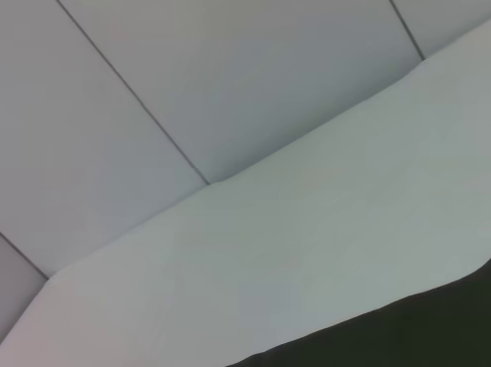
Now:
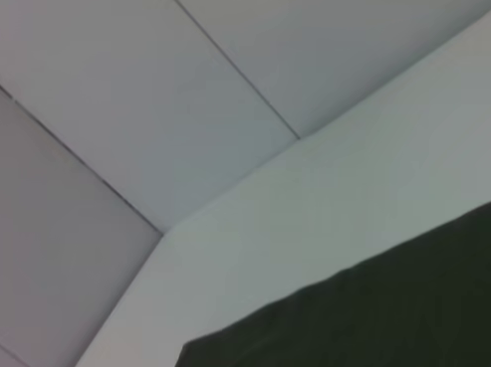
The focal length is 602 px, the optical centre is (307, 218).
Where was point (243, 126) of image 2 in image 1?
[147, 168]
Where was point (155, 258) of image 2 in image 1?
[39, 305]
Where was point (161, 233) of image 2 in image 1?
[46, 276]
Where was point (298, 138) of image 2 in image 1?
[207, 184]
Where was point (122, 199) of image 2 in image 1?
[4, 238]
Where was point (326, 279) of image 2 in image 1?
[235, 364]
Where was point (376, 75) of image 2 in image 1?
[292, 126]
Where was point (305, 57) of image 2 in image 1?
[218, 102]
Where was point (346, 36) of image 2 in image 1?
[262, 85]
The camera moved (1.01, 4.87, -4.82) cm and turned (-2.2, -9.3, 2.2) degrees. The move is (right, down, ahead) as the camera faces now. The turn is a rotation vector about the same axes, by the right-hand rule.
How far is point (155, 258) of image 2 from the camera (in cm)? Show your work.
Match in image 1: (39, 305)
Lens distortion: small
Corrected for the turn = (39, 305) rotated by (2.2, 9.3, -2.2) degrees = (153, 285)
Parallax in y = 285 - 258 = 27 px
Pixels from centre = 285 - 218 = 67 px
Depth = (focal length * move down - pixels from centre * move ahead) / parallax = (602 * 4.87 - 67 * (-4.82)) / 27 = (2931.74 - (-322.94)) / 27 = 3254.68 / 27 = 120.5 cm
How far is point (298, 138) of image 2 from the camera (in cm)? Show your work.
Match in image 1: (207, 184)
Lens distortion: small
Corrected for the turn = (207, 184) rotated by (2.2, 9.3, -2.2) degrees = (304, 163)
Parallax in y = 163 - 138 = 25 px
Pixels from centre = 163 - 218 = -55 px
Depth = (focal length * move down - pixels from centre * move ahead) / parallax = (602 * 4.87 - (-55) * (-4.82)) / 25 = (2931.74 - 265.1) / 25 = 2666.64 / 25 = 106.7 cm
